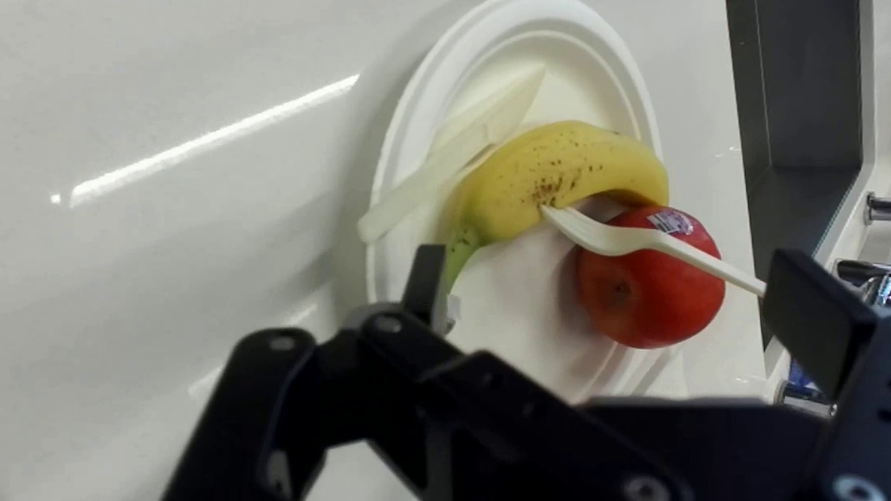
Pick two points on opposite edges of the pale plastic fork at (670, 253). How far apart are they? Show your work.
Real size ~ 10.1 cm
Edges: (546, 220), (746, 273)
Size in pixels = sqrt((746 - 546)**2 + (273 - 220)**2) = 207 px
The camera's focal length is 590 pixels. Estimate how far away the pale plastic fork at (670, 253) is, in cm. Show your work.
Depth = focal length * real size / size in pixels = 590 * 10.1 / 207 = 28.8 cm
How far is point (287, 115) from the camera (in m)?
0.20
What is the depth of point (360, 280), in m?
0.23
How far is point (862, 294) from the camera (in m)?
0.77
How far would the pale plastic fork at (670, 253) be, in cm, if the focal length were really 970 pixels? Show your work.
Depth = focal length * real size / size in pixels = 970 * 10.1 / 207 = 47.3 cm
